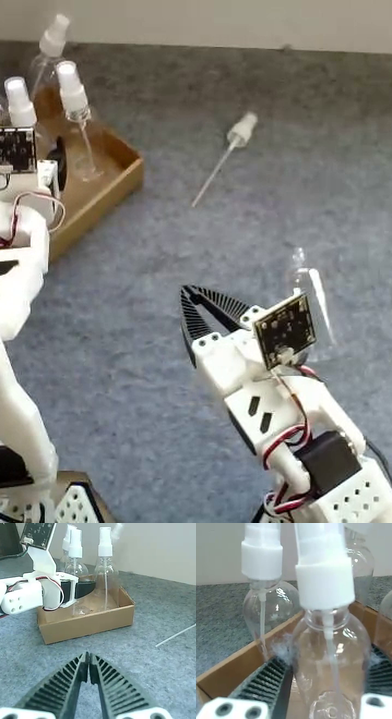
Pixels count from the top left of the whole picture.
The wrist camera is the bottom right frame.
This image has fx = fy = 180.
Input: From where the camera stands, is the cardboard box at [229, 672] or the capped bottle at [329, 637] closer? Return JSON.
Output: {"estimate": "capped bottle"}
Input: More than 0.58 metres between the camera and the spot at [237, 574]? Return JSON.
Output: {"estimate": false}
Input: How far does the camera sit from the spot at [264, 545] in meters? Return JSON.
Output: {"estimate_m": 0.088}
Input: For this image, determine the depth of the spot at [326, 566]. Use meters. Return JSON.
Output: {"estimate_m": 0.067}
Input: What distance is the spot at [278, 677] from the camera at in meters? Return JSON.
Output: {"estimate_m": 0.097}
